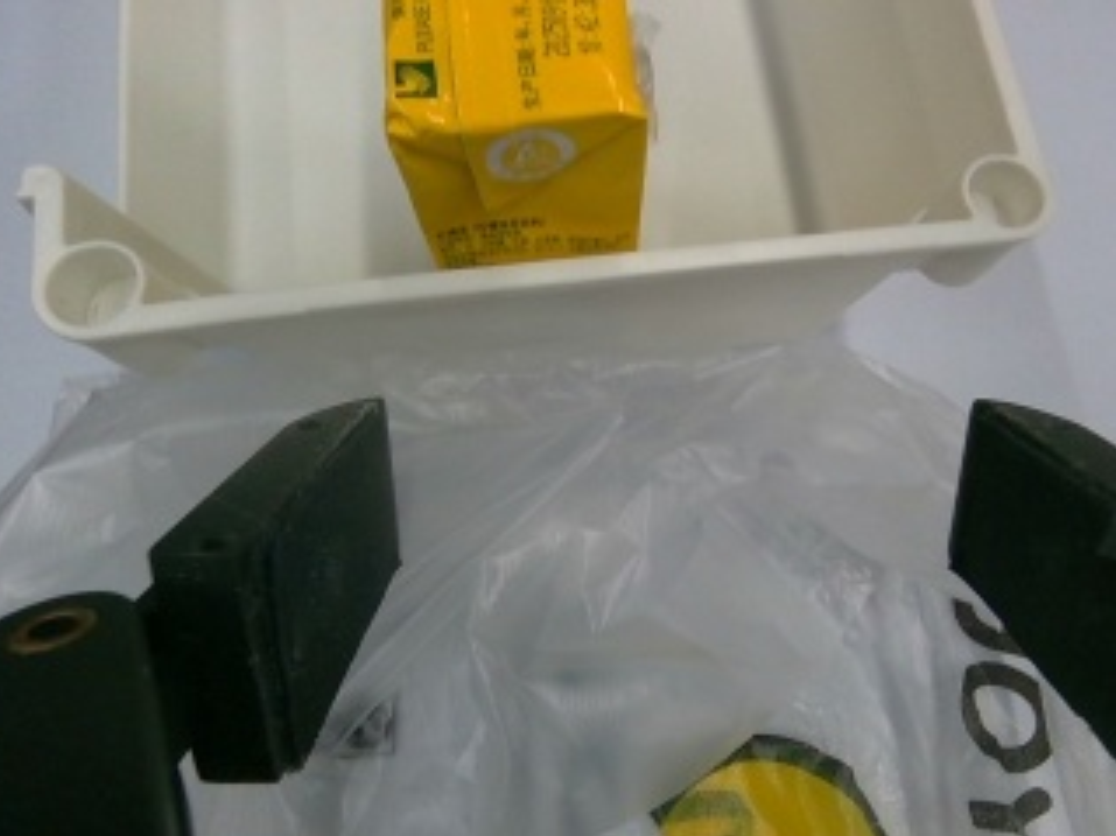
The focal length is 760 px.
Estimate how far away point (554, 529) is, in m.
0.159
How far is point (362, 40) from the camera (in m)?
0.247
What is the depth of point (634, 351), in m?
0.166
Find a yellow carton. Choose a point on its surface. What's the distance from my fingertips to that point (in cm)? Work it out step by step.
Where the fingertips would meet: at (691, 463), depth ≈ 11.2 cm
Yellow carton: at (516, 120), depth ≈ 11.4 cm
Ahead = object depth - fingertip depth = 11.4 - 11.2 = 0.2 cm
Right of the fingertips ≈ -2.6 cm
Down from the fingertips ≈ -5.1 cm
Total distance = √(ahead² + right² + down²) = √(0.2² + (-2.6)² + (-5.1)²) = 5.7 cm
